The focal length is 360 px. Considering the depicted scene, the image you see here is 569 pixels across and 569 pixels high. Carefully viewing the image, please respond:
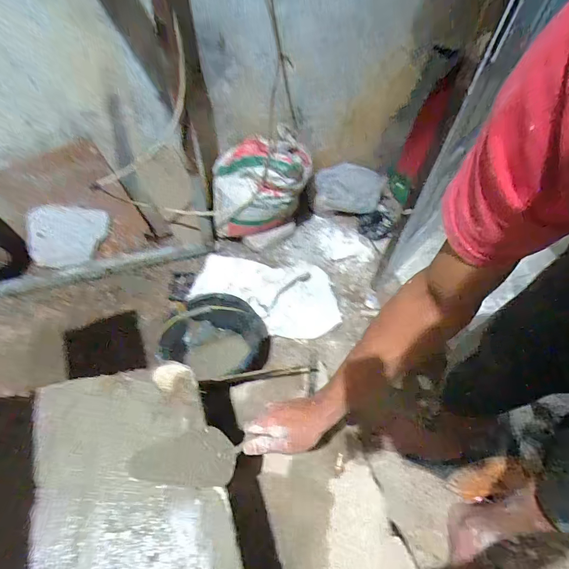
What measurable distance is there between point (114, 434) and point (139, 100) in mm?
985

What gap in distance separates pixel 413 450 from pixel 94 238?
1.29 metres

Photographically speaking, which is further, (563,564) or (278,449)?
(563,564)

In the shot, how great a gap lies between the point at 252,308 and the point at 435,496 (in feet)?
2.46

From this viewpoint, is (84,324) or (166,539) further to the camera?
(84,324)

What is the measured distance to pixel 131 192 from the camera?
128.0 centimetres

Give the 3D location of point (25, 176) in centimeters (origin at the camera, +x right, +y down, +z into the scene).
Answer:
(-82.0, -34.1, 112.8)

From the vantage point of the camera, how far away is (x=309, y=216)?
4.852ft

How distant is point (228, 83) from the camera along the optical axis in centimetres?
119.3

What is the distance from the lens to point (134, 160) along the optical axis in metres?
1.19

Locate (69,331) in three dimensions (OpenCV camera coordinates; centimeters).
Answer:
(-72.3, 15.7, 119.7)

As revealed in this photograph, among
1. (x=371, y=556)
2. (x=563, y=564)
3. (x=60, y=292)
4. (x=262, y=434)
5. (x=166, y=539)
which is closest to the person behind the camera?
(x=166, y=539)

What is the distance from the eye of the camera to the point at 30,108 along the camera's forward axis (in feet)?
3.33

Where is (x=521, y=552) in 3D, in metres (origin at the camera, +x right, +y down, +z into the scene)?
(0.620, 0.701, 0.931)

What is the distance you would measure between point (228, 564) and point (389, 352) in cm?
34.3

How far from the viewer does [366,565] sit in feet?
2.17

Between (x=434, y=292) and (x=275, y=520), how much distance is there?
0.56m

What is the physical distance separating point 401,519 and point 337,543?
1.098ft

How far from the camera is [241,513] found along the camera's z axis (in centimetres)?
69.0

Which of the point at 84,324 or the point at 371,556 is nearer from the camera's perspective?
the point at 371,556

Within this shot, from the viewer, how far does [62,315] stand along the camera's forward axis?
1222 millimetres

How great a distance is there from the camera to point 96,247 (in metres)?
1.34

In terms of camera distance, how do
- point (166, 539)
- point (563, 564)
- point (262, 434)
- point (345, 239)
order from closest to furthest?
1. point (166, 539)
2. point (262, 434)
3. point (563, 564)
4. point (345, 239)
